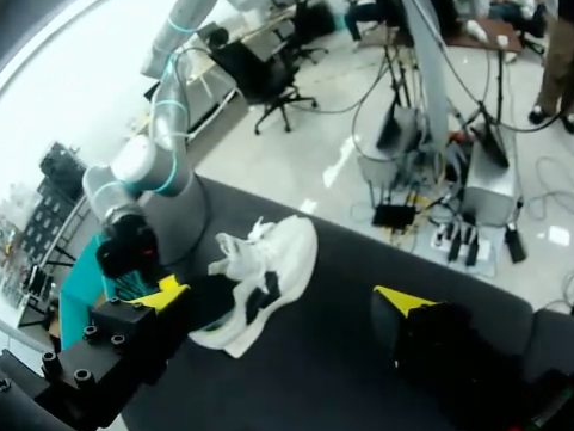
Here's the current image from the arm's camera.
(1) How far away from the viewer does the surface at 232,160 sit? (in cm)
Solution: around 232.4 centimeters
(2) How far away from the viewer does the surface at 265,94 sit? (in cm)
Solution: around 198.9 centimeters
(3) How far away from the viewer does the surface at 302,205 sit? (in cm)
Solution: around 158.2 centimeters
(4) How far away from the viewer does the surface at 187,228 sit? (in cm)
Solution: around 68.3 centimeters
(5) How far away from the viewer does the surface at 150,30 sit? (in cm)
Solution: around 218.9 centimeters
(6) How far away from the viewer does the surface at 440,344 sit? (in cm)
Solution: around 5.4 centimeters
